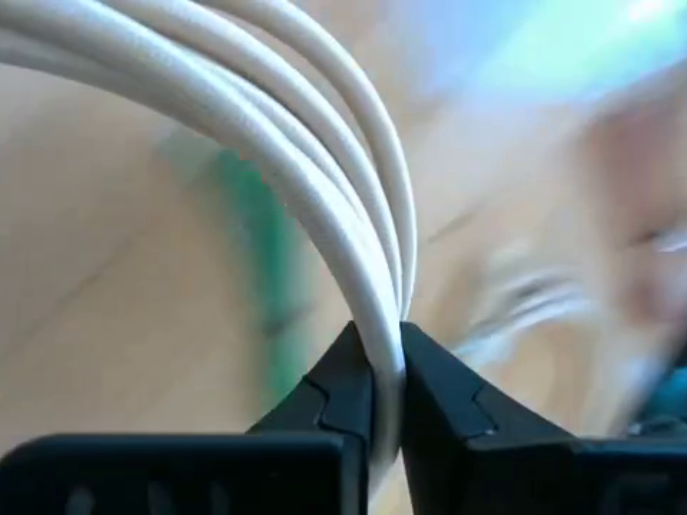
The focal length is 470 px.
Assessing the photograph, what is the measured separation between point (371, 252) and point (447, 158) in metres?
0.175

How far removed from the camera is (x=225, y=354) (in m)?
0.188

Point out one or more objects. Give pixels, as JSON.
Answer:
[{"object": "coiled white cable", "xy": [301, 170]}]

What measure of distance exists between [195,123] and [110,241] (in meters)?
0.112

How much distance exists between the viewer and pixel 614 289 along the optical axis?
13.35 inches

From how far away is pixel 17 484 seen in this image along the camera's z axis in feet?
0.117

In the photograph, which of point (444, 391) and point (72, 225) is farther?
point (72, 225)

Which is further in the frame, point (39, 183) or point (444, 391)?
point (39, 183)

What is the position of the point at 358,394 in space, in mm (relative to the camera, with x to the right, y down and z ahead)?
(2, 21, 70)

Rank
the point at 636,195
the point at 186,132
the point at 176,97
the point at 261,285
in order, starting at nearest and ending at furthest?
the point at 176,97, the point at 186,132, the point at 261,285, the point at 636,195

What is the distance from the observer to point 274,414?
0.064 meters

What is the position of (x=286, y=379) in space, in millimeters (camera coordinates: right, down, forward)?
(-25, 54, 204)

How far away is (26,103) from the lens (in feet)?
0.476

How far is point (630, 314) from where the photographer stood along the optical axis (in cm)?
35.6

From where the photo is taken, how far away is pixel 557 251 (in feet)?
0.984

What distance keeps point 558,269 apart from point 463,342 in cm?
9.3

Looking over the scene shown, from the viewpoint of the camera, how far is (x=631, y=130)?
33.2 cm

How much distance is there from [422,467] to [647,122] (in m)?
0.364
